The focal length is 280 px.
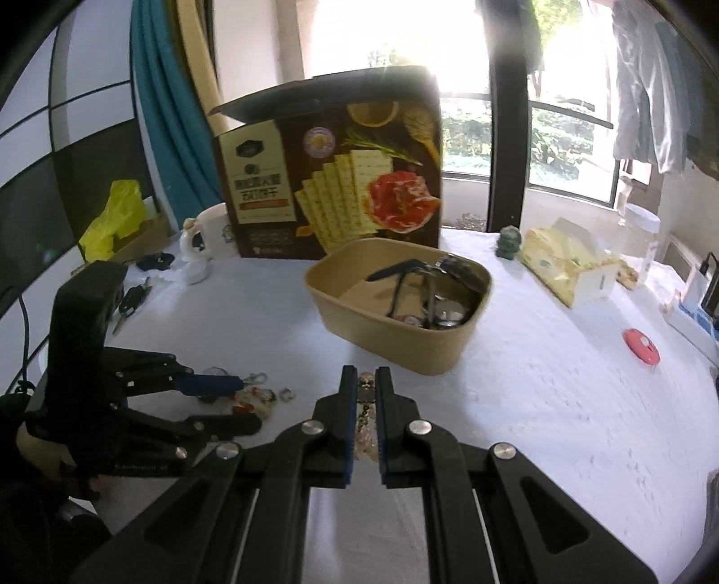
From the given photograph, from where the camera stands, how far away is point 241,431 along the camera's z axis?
164mm

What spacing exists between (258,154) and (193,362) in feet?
0.89

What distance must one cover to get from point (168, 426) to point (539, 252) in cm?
40.6

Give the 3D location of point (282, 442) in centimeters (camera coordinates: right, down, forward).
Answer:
(-2.2, 3.9, 6.7)

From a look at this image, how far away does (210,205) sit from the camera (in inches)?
23.69

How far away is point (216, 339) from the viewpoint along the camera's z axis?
27.7 centimetres

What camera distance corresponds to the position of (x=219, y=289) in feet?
1.17

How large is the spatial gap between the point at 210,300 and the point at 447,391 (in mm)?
320

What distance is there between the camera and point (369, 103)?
24.6 centimetres

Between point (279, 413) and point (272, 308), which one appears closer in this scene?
point (279, 413)

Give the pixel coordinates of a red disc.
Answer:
(641, 345)

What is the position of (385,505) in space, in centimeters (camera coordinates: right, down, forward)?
(1.4, 12.8, 13.7)

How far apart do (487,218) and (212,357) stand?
0.58 m

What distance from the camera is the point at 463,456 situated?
0.06 metres

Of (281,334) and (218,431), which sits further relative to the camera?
(281,334)

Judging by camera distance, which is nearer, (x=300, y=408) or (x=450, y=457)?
(x=450, y=457)

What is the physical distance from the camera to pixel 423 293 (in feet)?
0.98

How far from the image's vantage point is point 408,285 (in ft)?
1.02
